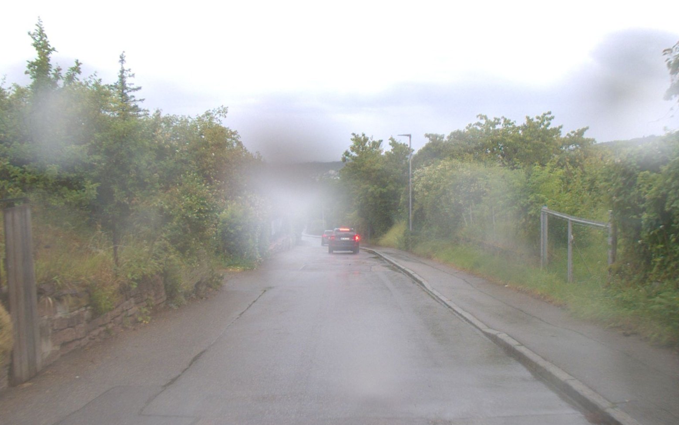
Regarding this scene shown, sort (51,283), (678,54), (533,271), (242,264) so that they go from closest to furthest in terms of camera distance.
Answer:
(678,54), (51,283), (533,271), (242,264)

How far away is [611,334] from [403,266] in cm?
1602

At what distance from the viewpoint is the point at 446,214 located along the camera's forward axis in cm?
2990

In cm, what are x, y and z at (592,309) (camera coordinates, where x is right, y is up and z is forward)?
(370, -135, 1010)

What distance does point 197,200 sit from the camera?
1365cm

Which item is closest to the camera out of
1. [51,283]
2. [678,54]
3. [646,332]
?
[678,54]

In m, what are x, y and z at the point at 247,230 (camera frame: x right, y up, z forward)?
(-3.11, -0.58, 23.90)

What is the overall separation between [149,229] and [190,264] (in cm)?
106

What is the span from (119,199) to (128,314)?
18.4ft

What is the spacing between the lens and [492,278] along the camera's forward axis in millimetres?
17703

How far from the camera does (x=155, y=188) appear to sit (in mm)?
14724

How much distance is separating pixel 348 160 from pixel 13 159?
53669 mm

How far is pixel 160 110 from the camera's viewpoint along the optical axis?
15.6m

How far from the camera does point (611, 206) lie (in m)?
10.9

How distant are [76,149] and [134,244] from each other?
9.55 feet

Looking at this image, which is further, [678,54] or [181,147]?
[181,147]

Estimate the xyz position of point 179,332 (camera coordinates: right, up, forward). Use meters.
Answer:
(-2.26, -1.63, 10.07)

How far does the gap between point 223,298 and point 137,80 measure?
22011 millimetres

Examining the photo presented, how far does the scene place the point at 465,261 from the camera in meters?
22.3

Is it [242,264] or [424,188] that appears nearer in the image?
[242,264]

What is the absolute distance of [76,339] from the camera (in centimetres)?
804

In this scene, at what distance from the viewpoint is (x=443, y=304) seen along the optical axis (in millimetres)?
13697

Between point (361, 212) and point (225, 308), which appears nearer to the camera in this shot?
point (225, 308)
